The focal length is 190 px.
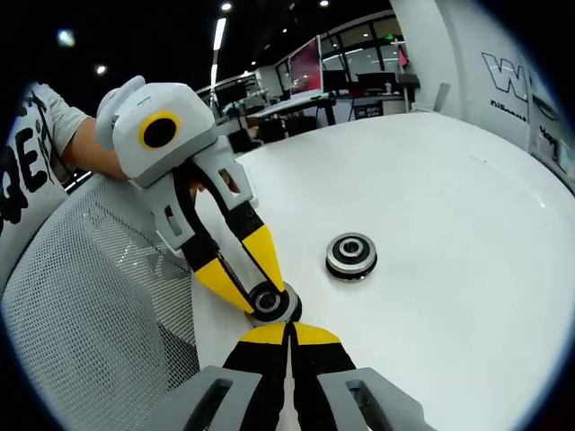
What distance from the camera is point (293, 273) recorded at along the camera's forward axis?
167 mm

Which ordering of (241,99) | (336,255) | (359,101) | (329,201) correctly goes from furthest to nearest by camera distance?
(241,99), (359,101), (329,201), (336,255)

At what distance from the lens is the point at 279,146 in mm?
495

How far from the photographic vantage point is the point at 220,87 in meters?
3.320

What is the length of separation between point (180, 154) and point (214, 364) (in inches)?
6.14

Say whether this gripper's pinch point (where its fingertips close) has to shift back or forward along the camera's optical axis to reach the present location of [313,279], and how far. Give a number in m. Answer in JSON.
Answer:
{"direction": "forward", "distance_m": 0.032}

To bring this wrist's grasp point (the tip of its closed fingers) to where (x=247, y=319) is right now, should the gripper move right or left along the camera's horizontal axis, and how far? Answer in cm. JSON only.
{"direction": "left", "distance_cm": 3.9}

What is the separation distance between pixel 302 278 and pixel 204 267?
8.3cm

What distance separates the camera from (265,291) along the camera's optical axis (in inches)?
5.43

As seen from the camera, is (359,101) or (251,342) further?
(359,101)

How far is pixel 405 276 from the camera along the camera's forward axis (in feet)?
0.438

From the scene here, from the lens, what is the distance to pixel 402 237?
0.164 m

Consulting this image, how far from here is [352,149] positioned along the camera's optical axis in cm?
36.0

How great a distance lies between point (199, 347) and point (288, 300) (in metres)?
0.093

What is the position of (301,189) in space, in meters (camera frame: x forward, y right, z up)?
(0.277, 0.017, 0.059)

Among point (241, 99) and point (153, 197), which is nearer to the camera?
point (153, 197)

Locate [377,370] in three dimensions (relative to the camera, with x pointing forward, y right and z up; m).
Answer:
(0.088, 0.057, -0.092)

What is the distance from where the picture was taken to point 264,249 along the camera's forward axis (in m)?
0.128

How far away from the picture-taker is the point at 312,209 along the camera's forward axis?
0.761 ft

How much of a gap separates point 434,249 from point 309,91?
0.648 meters

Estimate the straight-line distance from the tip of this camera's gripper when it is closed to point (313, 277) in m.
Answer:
0.042

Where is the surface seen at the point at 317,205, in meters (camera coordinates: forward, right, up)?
(0.237, 0.035, 0.030)

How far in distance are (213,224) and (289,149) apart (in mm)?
293

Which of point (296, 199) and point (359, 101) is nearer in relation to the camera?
point (296, 199)

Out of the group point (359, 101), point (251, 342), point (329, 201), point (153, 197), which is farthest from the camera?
point (359, 101)

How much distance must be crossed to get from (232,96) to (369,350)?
3.293m

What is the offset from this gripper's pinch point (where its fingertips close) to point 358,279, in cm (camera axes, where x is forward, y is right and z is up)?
(1.6, 5.0, 2.1)
